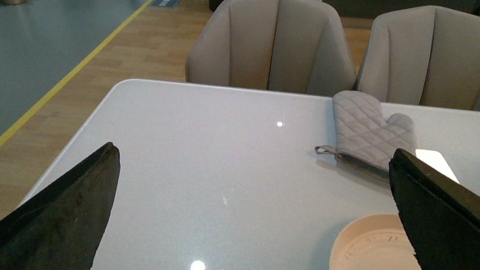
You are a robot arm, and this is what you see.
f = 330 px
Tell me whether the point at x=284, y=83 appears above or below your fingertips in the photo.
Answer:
above
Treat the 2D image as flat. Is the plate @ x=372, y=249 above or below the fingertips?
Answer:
below
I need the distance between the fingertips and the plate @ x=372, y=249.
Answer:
17.4 in
